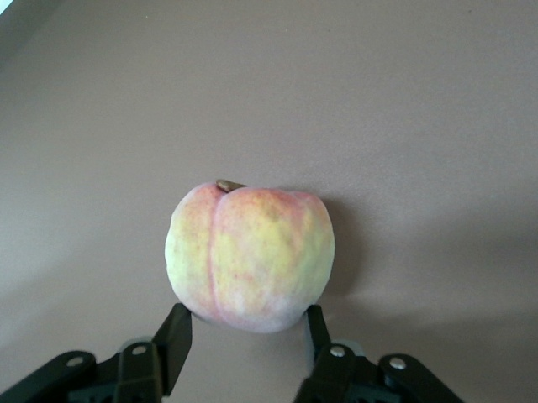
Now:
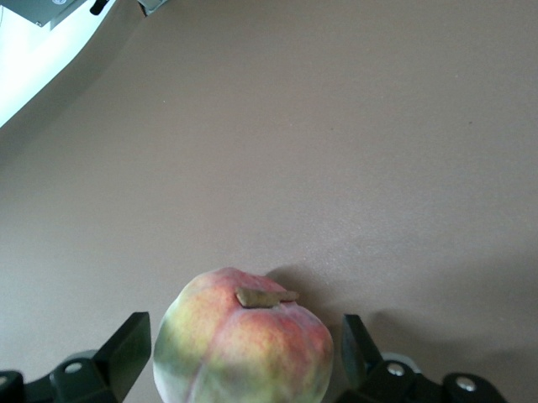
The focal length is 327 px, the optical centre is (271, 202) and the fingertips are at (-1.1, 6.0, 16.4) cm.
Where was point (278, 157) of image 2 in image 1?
[275, 65]
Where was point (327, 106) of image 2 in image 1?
[323, 7]
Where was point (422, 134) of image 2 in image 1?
[421, 28]
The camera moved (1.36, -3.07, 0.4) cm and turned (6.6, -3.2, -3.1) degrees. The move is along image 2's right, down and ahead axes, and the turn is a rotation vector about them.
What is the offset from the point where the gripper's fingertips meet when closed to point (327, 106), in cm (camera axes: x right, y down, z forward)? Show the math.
Same point in image 1: (323, 7)
Lens distortion: small
With the camera's turn undone = (323, 7) rotated by (-6.6, 3.2, 3.1) degrees = (347, 57)
Disparity in y = 57 − 106 = -49 px
Pixels from centre = 57 − 202 = -145 px
Depth = (focal length × move down − pixels from centre × move ahead) ÷ disparity = (327 × (-3.07) − (-145) × 0.4) ÷ (-49) = (-1003.89 − (-58)) ÷ (-49) = -945.89 ÷ (-49) = 19.3 cm
Right of the camera = (x − centre x) × depth ÷ focal length = (327 − 271) × 19.3 ÷ 327 = 3.3 cm
Down from the camera = (y − centre y) × depth ÷ focal length = (106 − 202) × 19.3 ÷ 327 = -5.7 cm
Offset = (right, down, depth) − fingertips = (3.3, -5.7, 19.3) − (-1.1, 6.0, 16.4) = (4.4, -11.7, 2.9) cm
Would closing now pinch that exact spot? no
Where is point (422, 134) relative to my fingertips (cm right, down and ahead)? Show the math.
Same point in image 1: (421, 28)
Lens distortion: small
With the camera's turn undone = (421, 28) rotated by (-6.6, 3.2, 3.1) degrees = (443, 78)
Disparity in y = 78 − 134 = -56 px
Pixels from centre = 78 − 202 = -124 px
Depth = (focal length × move down − pixels from centre × move ahead) ÷ disparity = (327 × (-3.07) − (-124) × 0.4) ÷ (-56) = (-1003.89 − (-49.6)) ÷ (-56) = -954.29 ÷ (-56) = 17.0 cm
Right of the camera = (x − centre x) × depth ÷ focal length = (422 − 271) × 17.0 ÷ 327 = 7.9 cm
Down from the camera = (y − centre y) × depth ÷ focal length = (134 − 202) × 17.0 ÷ 327 = -3.5 cm
Offset = (right, down, depth) − fingertips = (7.9, -3.5, 17.0) − (-1.1, 6.0, 16.4) = (9.0, -9.5, 0.6) cm
Would closing now pinch that exact spot? no
